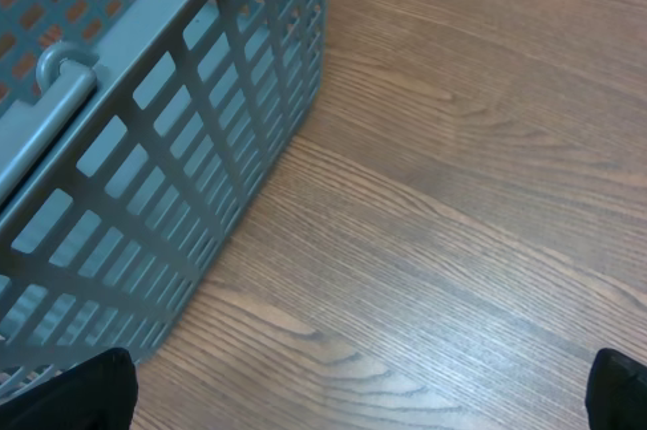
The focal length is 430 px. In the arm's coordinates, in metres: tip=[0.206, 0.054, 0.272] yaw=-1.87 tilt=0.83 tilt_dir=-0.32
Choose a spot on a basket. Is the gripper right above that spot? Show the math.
Basket: pixel (129, 136)
Where the gripper would land: (342, 386)
Error right in the picture ≈ -0.092 m
Error up in the picture ≈ 0.094 m
Picture right, in the arm's axes = (cos(yaw), sin(yaw)) = (cos(-1.87), sin(-1.87)) = (-0.295, -0.956)
Picture up, in the arm's axes = (-sin(yaw), cos(yaw)) = (0.956, -0.295)
Move = error right · picture right + error up · picture up = -0.092 · (-0.295, -0.956) + 0.094 · (0.956, -0.295) = (0.117, 0.060) m
Goal = tip + move = (0.206, 0.054) + (0.117, 0.060) = (0.323, 0.114) m
Distance to move = √(0.117² + 0.060²) = 0.131 m
Lined up (within 0.02 m)? 0.131 ≥ 0.02, so no
